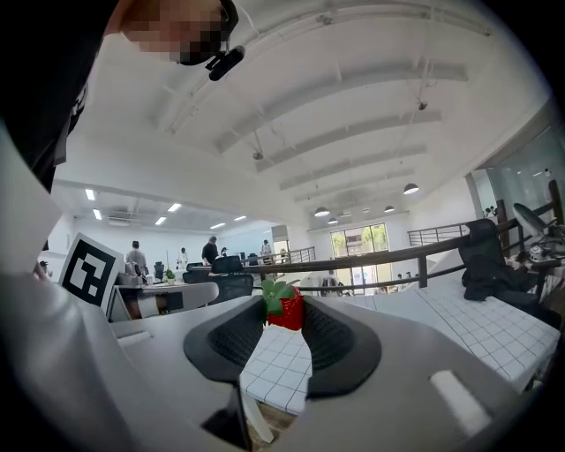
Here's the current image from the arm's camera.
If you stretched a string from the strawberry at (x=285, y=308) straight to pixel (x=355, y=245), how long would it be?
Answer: approximately 703 cm
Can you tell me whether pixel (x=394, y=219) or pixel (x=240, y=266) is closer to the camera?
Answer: pixel (x=240, y=266)
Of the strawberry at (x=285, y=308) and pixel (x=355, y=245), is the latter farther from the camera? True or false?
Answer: true
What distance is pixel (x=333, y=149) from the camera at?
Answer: approximately 344 cm
